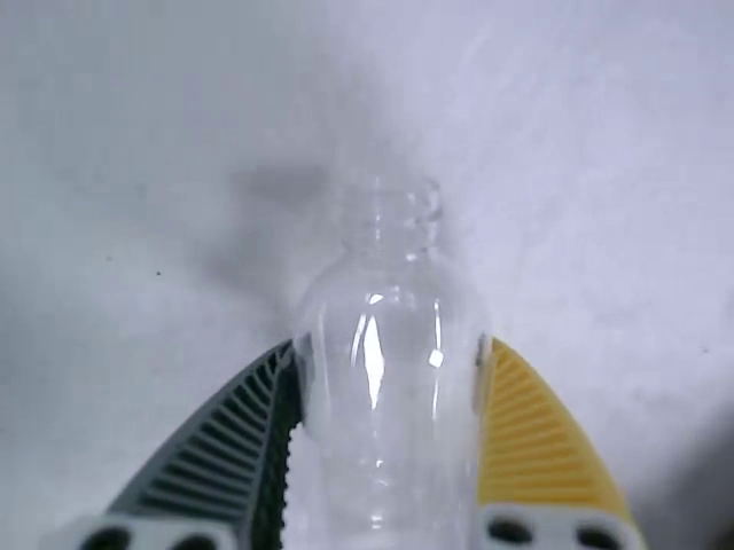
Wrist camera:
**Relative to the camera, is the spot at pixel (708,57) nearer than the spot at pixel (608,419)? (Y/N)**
Y

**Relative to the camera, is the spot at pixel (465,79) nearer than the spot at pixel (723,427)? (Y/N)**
Y

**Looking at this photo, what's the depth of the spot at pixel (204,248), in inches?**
5.0 in

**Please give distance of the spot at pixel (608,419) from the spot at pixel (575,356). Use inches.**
0.9 in

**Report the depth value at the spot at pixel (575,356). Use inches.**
5.5 in

